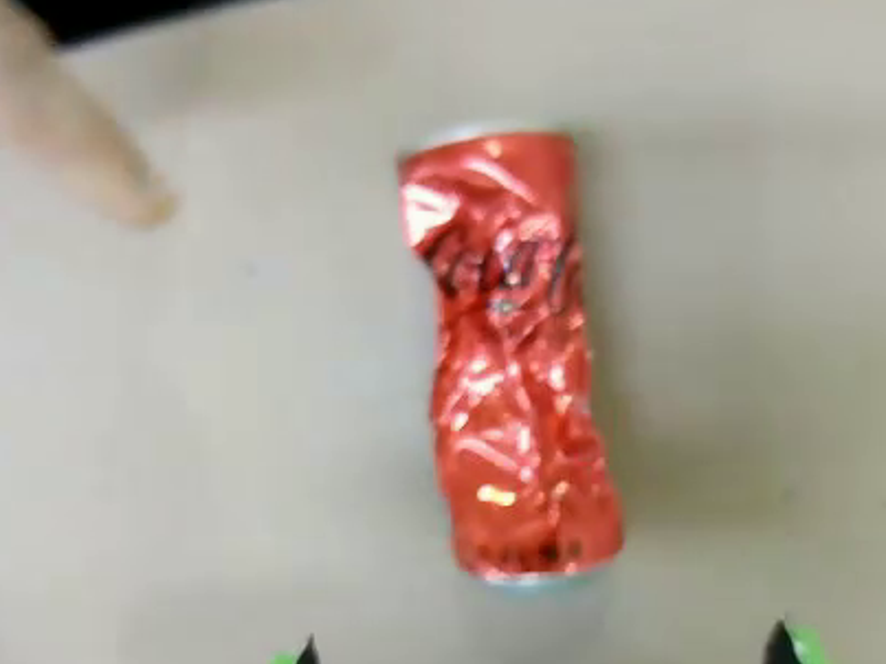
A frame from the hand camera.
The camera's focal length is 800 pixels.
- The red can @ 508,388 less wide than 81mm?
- Yep.
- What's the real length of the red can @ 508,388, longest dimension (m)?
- It's 0.12m long.
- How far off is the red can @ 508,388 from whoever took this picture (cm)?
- Roughly 21cm.
